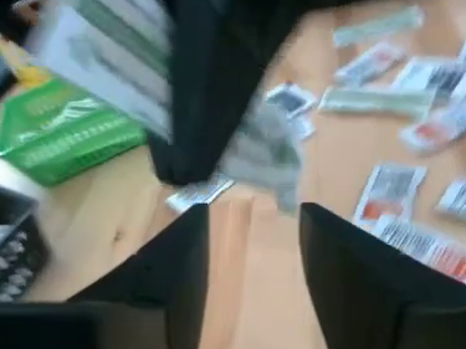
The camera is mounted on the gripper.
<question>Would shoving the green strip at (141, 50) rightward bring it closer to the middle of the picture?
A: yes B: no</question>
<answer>A</answer>
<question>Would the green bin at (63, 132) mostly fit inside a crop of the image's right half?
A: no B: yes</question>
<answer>A</answer>
